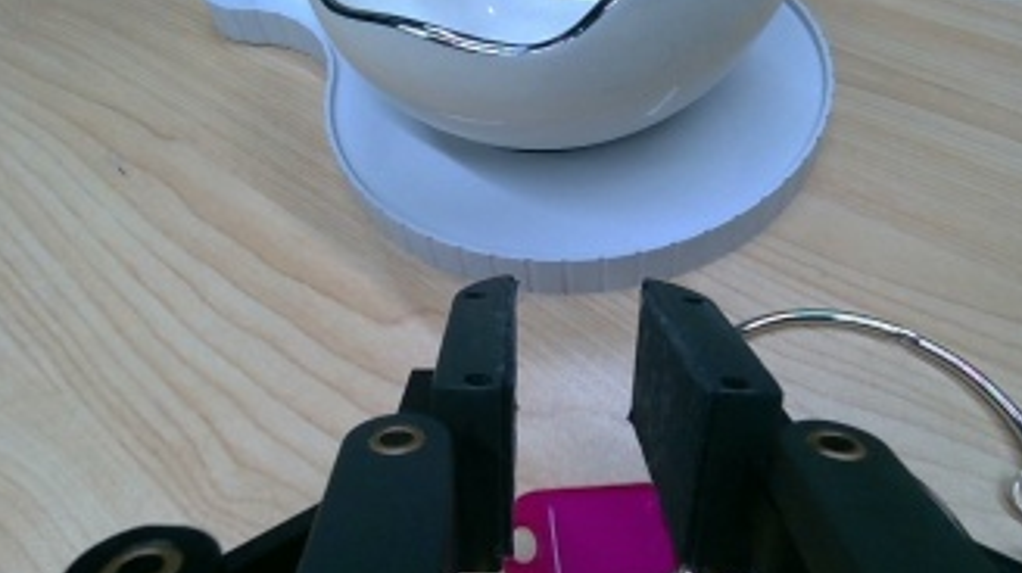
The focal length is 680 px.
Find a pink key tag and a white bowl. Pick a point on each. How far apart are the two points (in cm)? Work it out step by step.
Pink key tag: pixel (590, 530), depth ≈ 14.3 cm
White bowl: pixel (531, 70), depth ≈ 15.0 cm
Offset in the image plane ≈ 10.1 cm
Depth offset = 15.0 - 14.3 = 0.7 cm
Distance = sqrt(offset in the image plane^2 + depth offset^2) = sqrt(10.1^2 + 0.7^2) = 10.1 cm
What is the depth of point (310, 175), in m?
0.233
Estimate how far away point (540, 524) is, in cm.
14.1
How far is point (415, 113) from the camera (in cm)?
18.2
